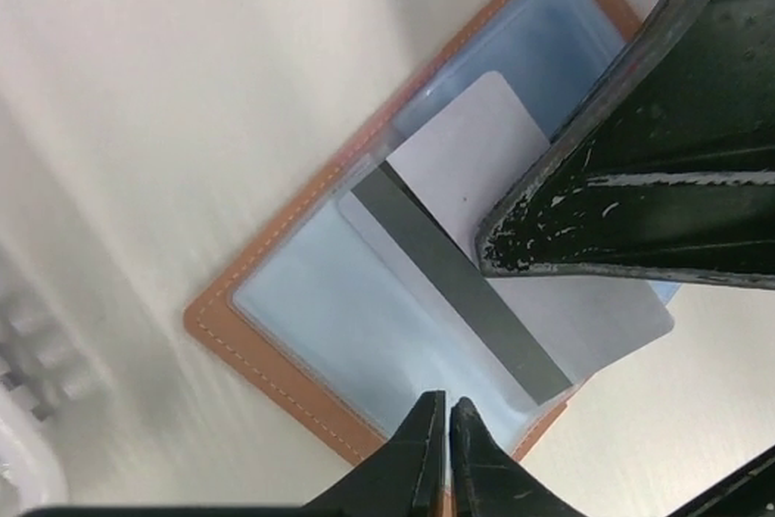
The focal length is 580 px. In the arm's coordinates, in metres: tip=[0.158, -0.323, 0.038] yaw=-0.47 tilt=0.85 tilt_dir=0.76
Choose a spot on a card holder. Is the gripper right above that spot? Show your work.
Card holder: pixel (320, 314)
Where the gripper would land: (416, 396)
Error right in the picture ≈ -0.027 m
Error up in the picture ≈ 0.025 m
Picture right, in the arm's axes = (cos(yaw), sin(yaw)) = (cos(-0.47), sin(-0.47)) = (0.892, -0.453)
Picture up, in the arm's axes = (-sin(yaw), cos(yaw)) = (0.453, 0.892)
Move = error right × picture right + error up × picture up = -0.027 × (0.892, -0.453) + 0.025 × (0.453, 0.892) = (-0.013, 0.035) m
New position = tip + move = (0.158, -0.323) + (-0.013, 0.035) = (0.145, -0.288) m
Distance to move = √((-0.013)² + 0.035²) = 0.037 m
Lined up (within 0.02 m)? 0.037 ≥ 0.02, so no
